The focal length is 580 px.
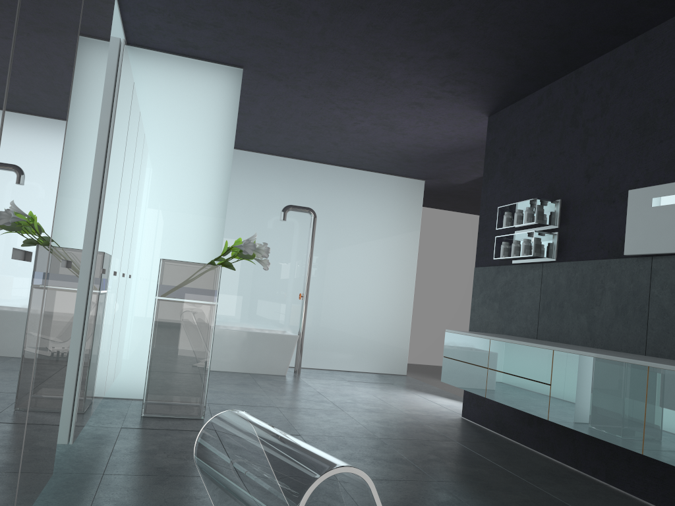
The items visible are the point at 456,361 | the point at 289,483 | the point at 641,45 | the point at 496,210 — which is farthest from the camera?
the point at 496,210

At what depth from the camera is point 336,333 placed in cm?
1078

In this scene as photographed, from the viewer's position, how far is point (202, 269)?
18.6ft

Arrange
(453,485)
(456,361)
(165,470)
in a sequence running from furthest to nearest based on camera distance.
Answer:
(456,361)
(453,485)
(165,470)

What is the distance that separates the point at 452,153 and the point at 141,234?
5.14m

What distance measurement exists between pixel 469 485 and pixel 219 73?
496 cm

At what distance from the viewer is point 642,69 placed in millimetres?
4929

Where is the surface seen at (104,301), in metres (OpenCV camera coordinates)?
(-1.48, 0.23, 3.71)

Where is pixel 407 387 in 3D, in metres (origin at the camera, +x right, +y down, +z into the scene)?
(1.12, 1.97, 9.41)

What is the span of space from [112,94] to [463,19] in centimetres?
319

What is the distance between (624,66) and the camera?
5.14m

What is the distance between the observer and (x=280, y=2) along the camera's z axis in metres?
5.09

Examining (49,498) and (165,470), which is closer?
(49,498)

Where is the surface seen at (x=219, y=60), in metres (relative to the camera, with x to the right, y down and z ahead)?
(-1.32, -2.28, 6.51)

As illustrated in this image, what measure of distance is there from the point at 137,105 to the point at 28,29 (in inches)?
117

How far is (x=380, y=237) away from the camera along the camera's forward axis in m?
11.1

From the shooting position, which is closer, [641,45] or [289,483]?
[289,483]

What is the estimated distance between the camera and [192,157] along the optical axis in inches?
254

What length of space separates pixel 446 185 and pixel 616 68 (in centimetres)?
640

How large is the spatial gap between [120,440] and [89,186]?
2.68 m

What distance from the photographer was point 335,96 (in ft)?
23.8

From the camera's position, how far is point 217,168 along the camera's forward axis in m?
6.51

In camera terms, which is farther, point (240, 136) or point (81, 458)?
point (240, 136)
